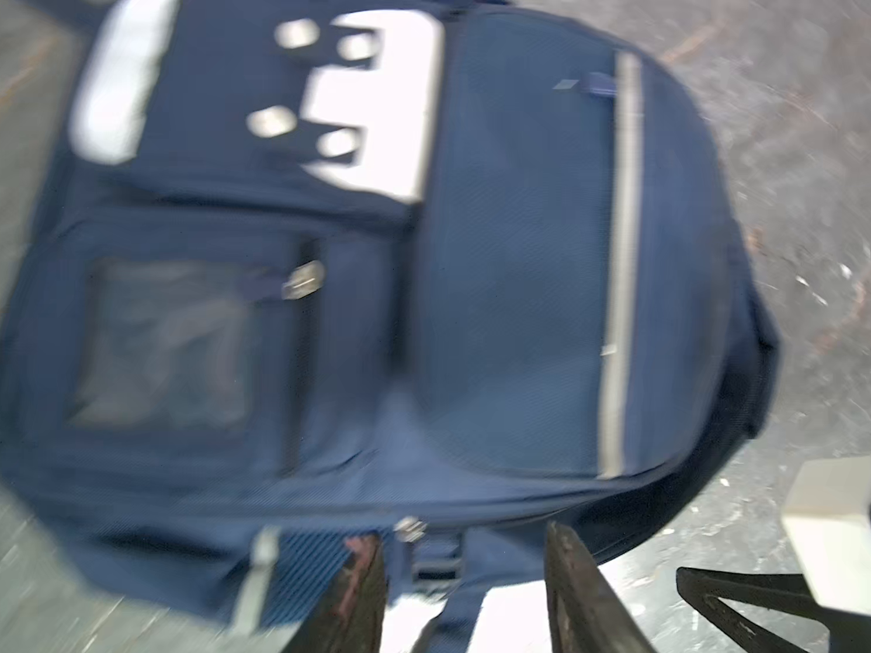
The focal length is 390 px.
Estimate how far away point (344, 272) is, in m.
0.202
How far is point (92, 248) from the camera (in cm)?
20.1
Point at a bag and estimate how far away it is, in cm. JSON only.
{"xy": [384, 300], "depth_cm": 19.9}
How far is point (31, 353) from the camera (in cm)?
19.0
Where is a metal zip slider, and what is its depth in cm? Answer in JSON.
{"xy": [306, 278], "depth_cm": 20.1}
